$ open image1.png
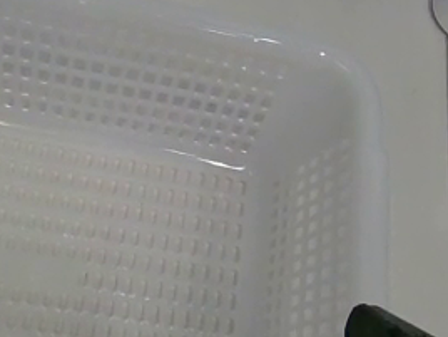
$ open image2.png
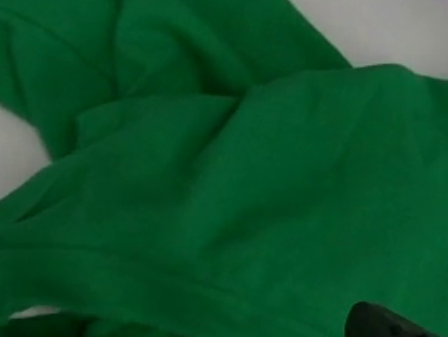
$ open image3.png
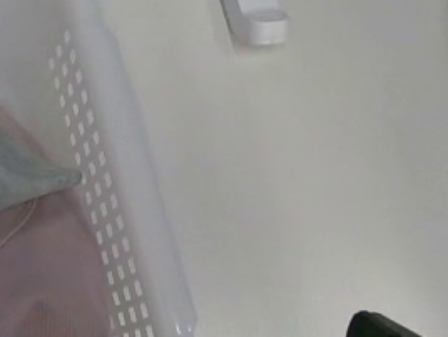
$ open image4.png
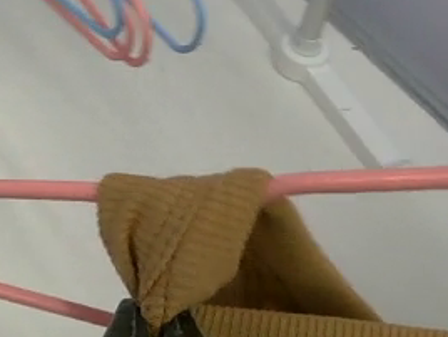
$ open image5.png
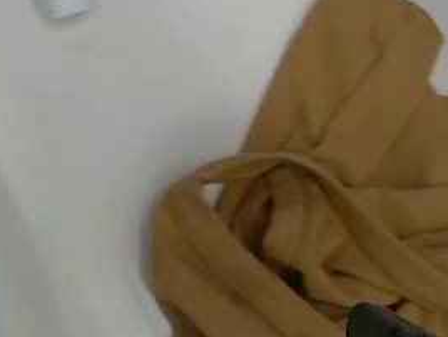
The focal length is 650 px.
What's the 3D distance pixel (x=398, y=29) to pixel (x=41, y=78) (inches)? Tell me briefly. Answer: Around 9.3 inches.
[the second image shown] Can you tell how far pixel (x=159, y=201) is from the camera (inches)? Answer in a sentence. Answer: Pixel (x=159, y=201) sits about 9.8 inches away.
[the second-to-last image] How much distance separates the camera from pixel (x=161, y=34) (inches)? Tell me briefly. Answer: Estimated at 28.6 inches.
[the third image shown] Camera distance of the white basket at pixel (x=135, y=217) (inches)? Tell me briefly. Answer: 11.1 inches.
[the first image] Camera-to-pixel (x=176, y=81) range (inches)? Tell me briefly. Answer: Roughly 15.4 inches from the viewpoint.
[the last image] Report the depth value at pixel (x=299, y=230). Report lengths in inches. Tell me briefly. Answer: 15.0 inches or so.
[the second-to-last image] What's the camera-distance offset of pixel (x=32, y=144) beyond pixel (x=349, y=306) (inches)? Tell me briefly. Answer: 17.1 inches.
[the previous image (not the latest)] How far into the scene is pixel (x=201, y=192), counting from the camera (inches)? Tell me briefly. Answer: Approximately 5.5 inches.
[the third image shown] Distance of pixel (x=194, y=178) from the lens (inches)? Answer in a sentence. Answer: I'd say 16.0 inches.
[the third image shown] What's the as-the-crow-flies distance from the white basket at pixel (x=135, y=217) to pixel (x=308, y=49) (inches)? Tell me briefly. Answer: About 8.6 inches.
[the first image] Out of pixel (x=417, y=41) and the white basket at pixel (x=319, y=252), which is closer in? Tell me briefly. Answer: The white basket at pixel (x=319, y=252), I think.
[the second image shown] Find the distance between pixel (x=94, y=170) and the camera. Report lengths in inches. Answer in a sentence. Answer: It's roughly 9.8 inches from the lens.
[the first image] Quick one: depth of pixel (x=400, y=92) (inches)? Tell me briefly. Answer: 20.3 inches, roughly.
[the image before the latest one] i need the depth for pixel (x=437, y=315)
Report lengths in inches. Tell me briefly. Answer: Maybe 23.1 inches.
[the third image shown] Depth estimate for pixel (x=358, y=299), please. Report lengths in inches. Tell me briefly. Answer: Looks like 16.2 inches.
